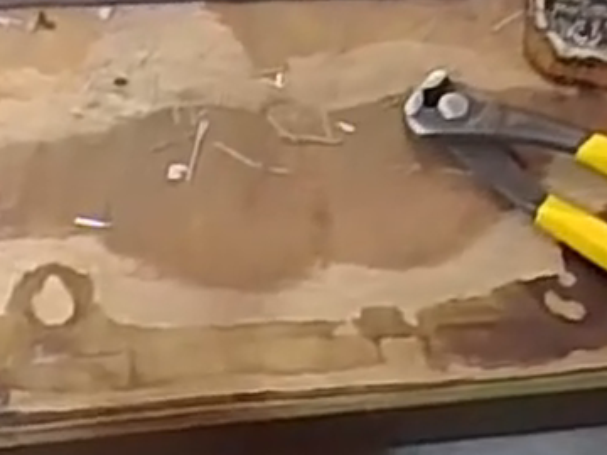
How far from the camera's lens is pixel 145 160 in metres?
0.441

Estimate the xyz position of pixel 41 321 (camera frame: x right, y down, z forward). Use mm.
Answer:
(-84, 30, 405)

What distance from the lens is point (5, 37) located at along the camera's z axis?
0.466 meters

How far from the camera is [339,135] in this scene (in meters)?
0.445

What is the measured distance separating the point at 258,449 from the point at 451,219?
2.197 feet

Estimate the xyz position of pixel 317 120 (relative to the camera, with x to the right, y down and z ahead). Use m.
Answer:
(0.005, -0.038, 0.448)

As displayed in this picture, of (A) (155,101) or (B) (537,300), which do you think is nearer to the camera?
(B) (537,300)

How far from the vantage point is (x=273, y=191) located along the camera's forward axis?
0.434 meters

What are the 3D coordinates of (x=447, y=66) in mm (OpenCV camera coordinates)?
(52, -58, 461)

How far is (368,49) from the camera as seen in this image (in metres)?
0.464

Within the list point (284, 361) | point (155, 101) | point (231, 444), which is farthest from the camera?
point (231, 444)

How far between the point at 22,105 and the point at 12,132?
0.038 feet

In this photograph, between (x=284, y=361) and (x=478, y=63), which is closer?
(x=284, y=361)

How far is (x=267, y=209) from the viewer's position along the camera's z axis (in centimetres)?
43.1

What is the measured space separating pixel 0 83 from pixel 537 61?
7.50 inches

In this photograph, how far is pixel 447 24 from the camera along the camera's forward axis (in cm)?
47.0

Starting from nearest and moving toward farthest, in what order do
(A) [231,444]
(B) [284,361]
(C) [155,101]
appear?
1. (B) [284,361]
2. (C) [155,101]
3. (A) [231,444]

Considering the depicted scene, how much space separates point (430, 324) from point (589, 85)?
0.111m

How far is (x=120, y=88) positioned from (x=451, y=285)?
0.456ft

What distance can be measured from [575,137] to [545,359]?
0.270 feet

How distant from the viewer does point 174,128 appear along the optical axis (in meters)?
0.447

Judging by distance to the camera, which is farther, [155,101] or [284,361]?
[155,101]

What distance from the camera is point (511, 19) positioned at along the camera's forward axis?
1.536 ft
